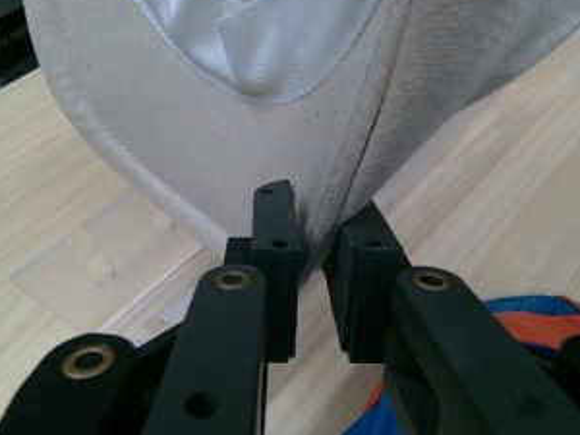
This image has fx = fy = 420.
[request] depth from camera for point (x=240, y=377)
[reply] About 5.4 centimetres.
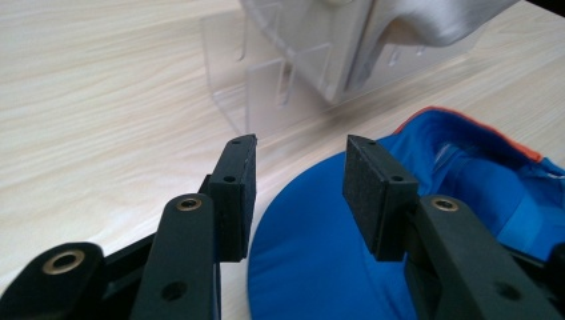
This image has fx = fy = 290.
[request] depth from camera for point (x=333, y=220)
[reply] About 15.8 centimetres.
